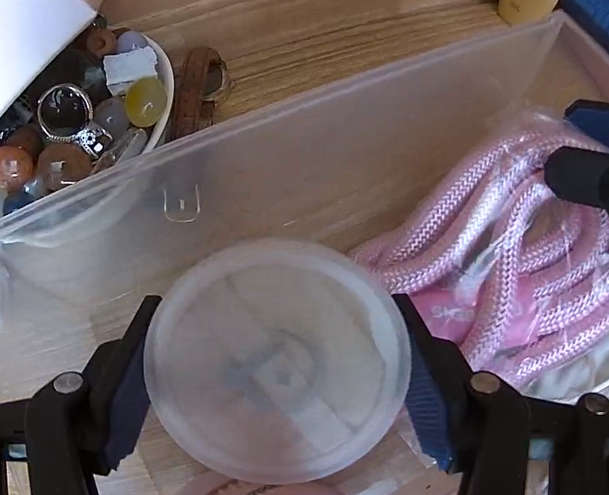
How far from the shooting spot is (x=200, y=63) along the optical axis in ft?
0.565

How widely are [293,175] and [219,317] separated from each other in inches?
3.17

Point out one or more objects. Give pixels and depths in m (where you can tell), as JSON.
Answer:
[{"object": "small box", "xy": [7, 49], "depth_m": 0.087}, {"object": "frosted round container", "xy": [278, 360], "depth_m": 0.087}, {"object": "clear plastic bin", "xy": [345, 142]}]

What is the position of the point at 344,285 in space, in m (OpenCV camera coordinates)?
(0.009, 0.009, 0.093)

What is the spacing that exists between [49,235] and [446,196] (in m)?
0.136

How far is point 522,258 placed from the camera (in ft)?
0.407

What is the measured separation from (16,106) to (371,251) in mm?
141

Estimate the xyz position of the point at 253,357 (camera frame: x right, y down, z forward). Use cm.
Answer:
(-1.1, 2.4, 8.6)

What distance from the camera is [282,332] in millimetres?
88

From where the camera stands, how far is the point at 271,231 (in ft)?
0.576

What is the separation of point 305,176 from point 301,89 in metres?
0.081

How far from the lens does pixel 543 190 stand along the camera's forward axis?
4.70 inches

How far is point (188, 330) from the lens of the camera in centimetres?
8.6

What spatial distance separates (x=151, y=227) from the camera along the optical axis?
0.502 ft

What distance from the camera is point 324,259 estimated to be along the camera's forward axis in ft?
0.300

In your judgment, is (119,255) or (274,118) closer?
(274,118)

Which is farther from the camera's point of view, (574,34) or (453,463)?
(574,34)

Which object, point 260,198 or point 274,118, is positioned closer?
point 274,118
